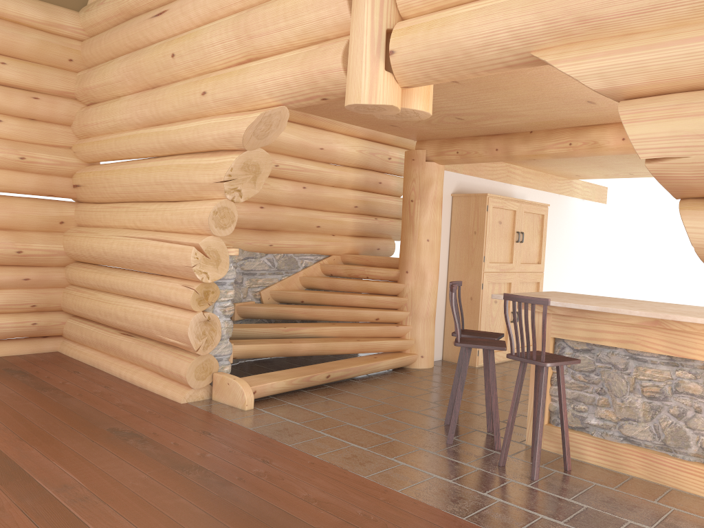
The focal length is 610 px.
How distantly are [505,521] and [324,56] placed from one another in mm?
3436

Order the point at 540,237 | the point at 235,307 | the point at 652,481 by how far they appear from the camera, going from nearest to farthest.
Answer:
1. the point at 652,481
2. the point at 235,307
3. the point at 540,237

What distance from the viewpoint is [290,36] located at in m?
4.94

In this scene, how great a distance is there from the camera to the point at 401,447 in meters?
4.94

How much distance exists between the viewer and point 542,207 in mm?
9480

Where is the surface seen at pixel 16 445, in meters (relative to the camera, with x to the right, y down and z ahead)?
(-2.48, 1.34, 4.51)

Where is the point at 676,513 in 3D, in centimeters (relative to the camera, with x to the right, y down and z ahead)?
(211, 162, 396)

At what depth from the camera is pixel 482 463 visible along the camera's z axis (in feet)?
15.4

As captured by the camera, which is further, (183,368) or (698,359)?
(183,368)

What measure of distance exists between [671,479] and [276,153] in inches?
227

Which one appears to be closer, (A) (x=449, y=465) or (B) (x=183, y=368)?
(A) (x=449, y=465)

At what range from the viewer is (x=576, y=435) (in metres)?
4.90

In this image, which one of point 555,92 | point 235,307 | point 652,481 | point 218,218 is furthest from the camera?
point 235,307

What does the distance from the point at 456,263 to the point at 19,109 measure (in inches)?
235

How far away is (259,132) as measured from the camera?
17.5 ft

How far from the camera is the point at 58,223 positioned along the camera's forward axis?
7.88 meters

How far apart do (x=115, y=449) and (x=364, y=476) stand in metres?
1.87

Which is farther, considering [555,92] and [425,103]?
[555,92]

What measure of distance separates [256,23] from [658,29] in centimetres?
327

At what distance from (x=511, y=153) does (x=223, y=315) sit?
12.6 feet

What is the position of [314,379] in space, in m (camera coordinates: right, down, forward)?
(-0.40, 1.25, 6.57)

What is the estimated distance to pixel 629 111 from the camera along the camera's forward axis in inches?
119

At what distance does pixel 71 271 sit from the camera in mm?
7826
